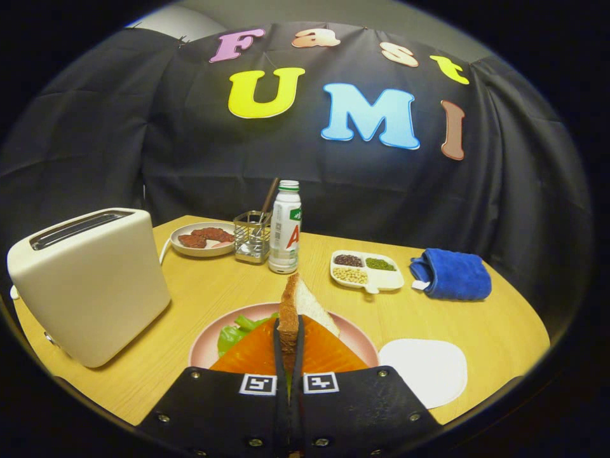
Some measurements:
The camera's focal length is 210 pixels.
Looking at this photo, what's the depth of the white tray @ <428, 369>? Roughly 6.5 inches from the viewpoint.
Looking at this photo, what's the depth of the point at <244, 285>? Roughly 14.5 inches from the viewpoint.
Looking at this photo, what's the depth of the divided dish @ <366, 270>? Roughly 16.5 inches from the viewpoint.
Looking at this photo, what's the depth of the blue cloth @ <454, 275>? Roughly 13.1 inches from the viewpoint.
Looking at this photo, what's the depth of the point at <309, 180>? Roughly 29.1 inches from the viewpoint.
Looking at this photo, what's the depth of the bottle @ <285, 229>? Roughly 15.4 inches from the viewpoint.
